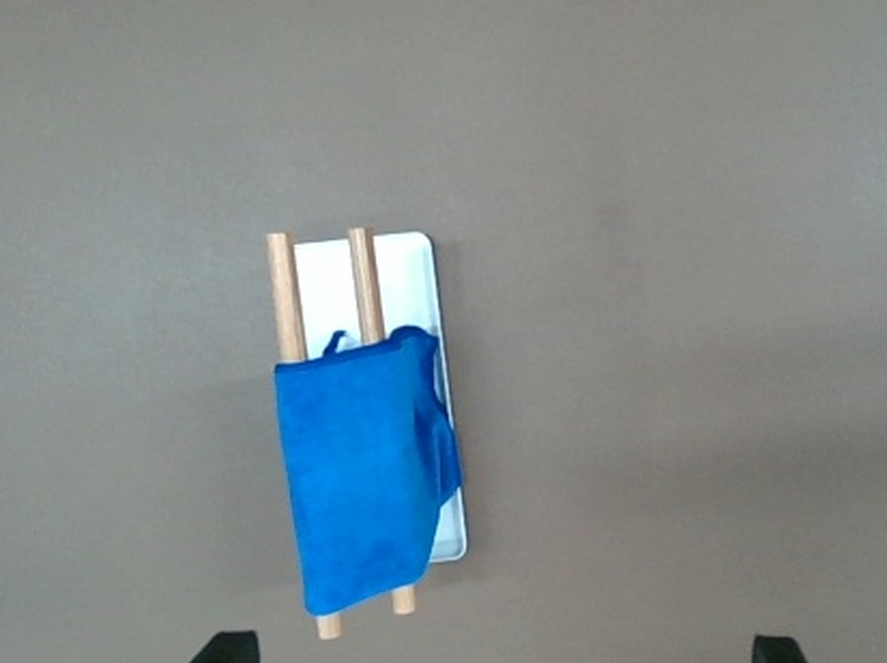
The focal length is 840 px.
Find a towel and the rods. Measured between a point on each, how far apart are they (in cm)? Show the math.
Towel: at (359, 470), depth ≈ 48.6 cm
Rods: at (280, 290), depth ≈ 46.6 cm
Gap across the image ≈ 11.1 cm
Depth gap = 48.6 − 46.6 = 2.0 cm
Straight-line distance = √(gap across the image² + depth gap²) = √(11.1² + 2.0²) = 11.3 cm
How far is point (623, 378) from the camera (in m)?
0.61
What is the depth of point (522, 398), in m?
0.61
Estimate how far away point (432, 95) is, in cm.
58.8
